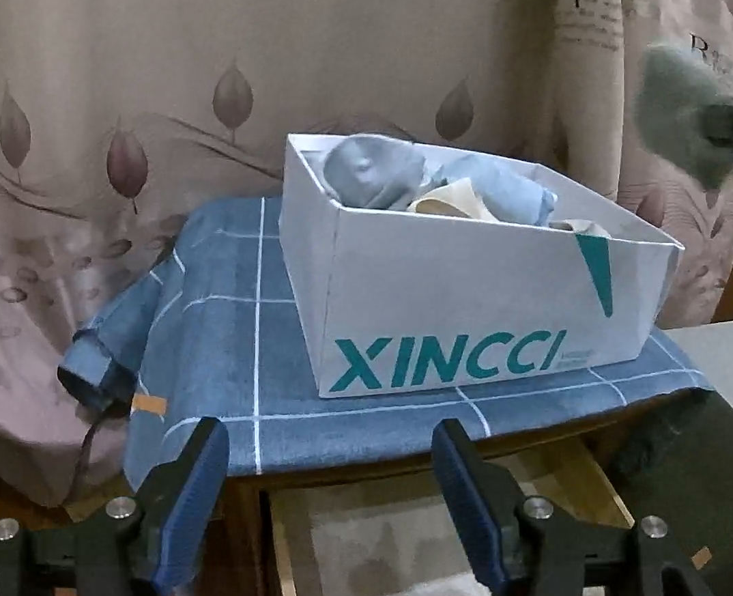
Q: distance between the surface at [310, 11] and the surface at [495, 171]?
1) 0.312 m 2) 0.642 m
1) 0.312 m
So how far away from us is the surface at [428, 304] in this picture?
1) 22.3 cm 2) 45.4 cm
1) 22.3 cm
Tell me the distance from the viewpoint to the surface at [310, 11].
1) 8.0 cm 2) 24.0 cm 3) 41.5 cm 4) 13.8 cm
3) 41.5 cm
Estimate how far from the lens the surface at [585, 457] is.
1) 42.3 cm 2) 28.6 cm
1) 42.3 cm
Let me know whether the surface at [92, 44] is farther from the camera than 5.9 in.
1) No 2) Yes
2) Yes
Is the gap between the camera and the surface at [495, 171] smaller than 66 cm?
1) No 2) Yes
2) Yes
